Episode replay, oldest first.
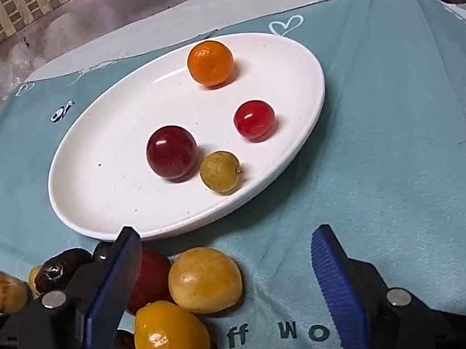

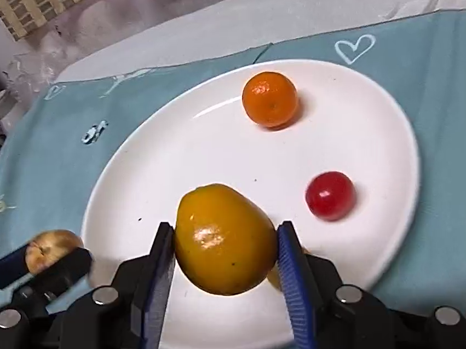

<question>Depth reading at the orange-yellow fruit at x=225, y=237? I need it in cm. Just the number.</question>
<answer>10.7</answer>
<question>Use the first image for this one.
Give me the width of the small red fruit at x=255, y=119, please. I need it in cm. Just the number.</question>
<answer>3.2</answer>
